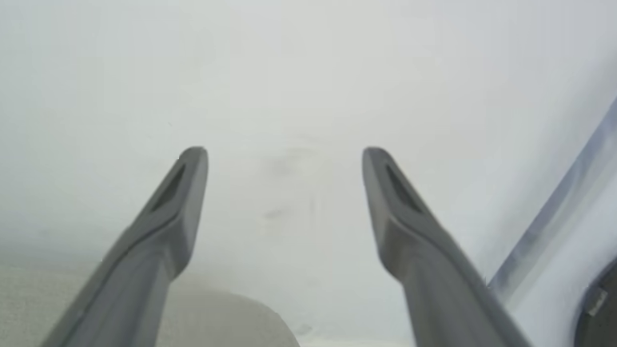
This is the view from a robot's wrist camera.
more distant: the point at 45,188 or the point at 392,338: The point at 392,338.
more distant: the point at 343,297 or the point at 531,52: The point at 343,297.
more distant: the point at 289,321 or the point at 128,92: The point at 289,321.
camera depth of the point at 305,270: 70.4 cm.
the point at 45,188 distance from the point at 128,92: 18.9 cm.
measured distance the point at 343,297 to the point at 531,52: 52.1 cm.
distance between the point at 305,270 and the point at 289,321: 11.8 cm.
